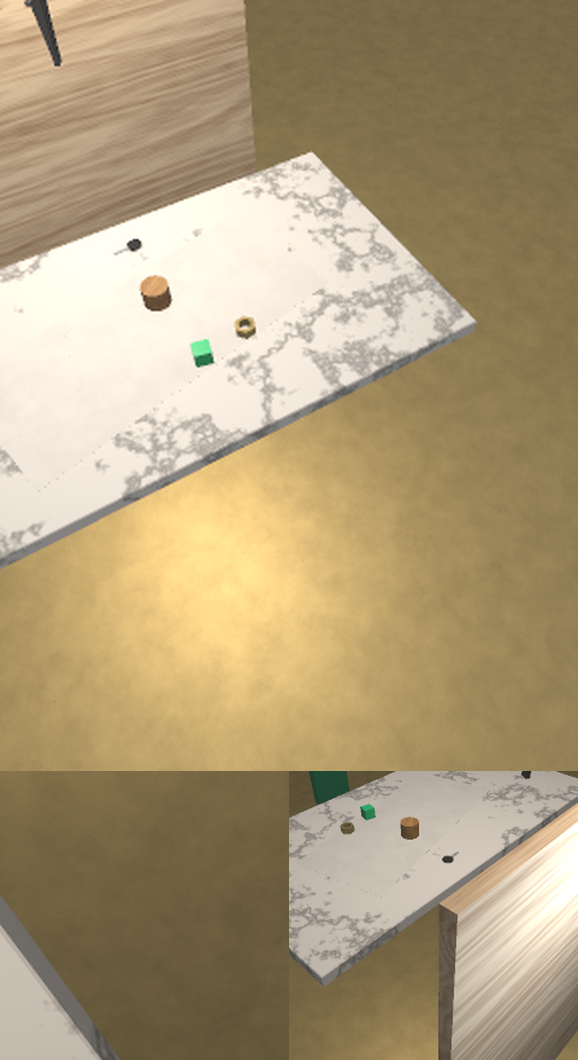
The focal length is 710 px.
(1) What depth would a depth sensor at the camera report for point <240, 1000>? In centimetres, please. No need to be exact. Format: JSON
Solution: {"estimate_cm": 126}
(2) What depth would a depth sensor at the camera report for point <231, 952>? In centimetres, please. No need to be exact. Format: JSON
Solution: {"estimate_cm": 120}
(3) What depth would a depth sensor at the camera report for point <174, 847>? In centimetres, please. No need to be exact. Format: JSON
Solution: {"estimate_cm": 107}
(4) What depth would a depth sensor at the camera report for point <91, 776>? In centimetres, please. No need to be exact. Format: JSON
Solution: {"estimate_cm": 100}
